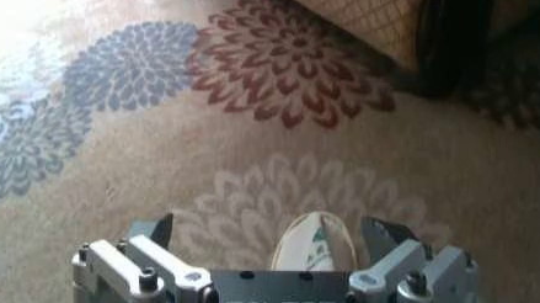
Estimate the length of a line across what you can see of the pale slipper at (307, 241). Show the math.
Real size ≈ 9.3 cm
Edges: (279, 241), (352, 241)
Size in pixels = 352 − 279 = 73 px
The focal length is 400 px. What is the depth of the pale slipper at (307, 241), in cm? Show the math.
Depth = focal length × real size ÷ size in pixels = 400 × 9.3 ÷ 73 = 51.0 cm
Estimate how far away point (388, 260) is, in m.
0.14
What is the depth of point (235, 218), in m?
0.59
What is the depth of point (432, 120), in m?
0.72
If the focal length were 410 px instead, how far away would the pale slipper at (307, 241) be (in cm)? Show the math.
Depth = focal length × real size ÷ size in pixels = 410 × 9.3 ÷ 73 = 52.2 cm
